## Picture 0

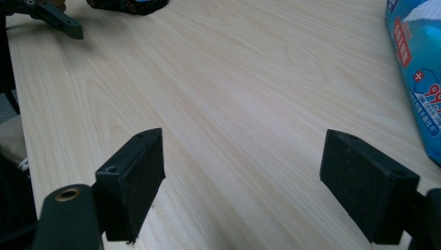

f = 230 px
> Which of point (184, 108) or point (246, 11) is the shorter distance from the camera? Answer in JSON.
{"answer": "point (184, 108)"}
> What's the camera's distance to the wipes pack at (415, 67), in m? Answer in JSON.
{"answer_m": 0.154}
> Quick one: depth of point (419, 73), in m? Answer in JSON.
{"answer_m": 0.150}
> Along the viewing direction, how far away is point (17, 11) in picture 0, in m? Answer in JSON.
{"answer_m": 0.238}
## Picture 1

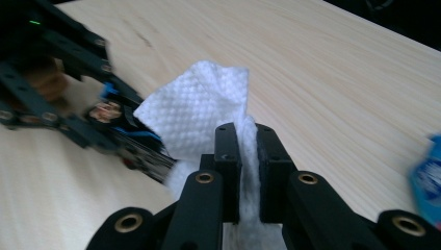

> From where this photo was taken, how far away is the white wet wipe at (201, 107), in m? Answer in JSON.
{"answer_m": 0.119}
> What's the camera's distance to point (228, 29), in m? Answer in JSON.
{"answer_m": 0.345}
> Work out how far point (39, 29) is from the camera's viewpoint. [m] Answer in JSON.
{"answer_m": 0.158}
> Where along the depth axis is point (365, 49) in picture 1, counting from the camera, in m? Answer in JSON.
{"answer_m": 0.321}
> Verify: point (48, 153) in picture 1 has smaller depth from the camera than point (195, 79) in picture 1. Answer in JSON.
{"answer": false}
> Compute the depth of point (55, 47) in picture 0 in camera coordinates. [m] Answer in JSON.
{"answer_m": 0.297}
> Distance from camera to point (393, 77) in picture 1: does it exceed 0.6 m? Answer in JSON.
{"answer": false}
